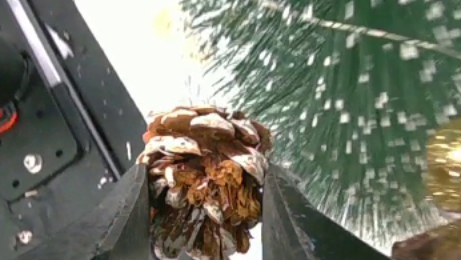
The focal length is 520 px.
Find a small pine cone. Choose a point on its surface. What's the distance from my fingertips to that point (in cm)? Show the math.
Where the fingertips would meet: pixel (202, 182), depth ≈ 14.9 cm
Small pine cone: pixel (205, 151), depth ≈ 13.6 cm
Forward = object depth − fingertip depth = 13.6 − 14.9 = -1.3 cm
Right of the fingertips ≈ 0.1 cm
Down from the fingertips ≈ -1.0 cm
Distance = √(forward² + right² + down²) = √((-1.3)² + 0.1² + (-1.0)²) = 1.6 cm
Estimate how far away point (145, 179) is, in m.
0.13
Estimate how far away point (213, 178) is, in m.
0.13
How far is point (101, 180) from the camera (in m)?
0.38
